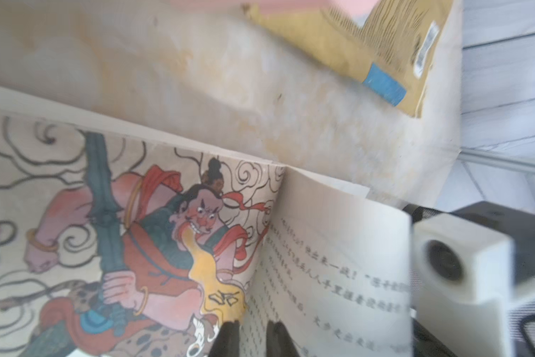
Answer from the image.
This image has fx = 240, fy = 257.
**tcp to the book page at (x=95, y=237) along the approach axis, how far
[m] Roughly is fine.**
0.03 meters.

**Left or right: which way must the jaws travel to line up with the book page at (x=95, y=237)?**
Left.

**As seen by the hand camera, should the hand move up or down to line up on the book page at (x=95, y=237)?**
Up.

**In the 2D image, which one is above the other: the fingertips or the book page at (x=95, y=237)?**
The book page at (x=95, y=237).

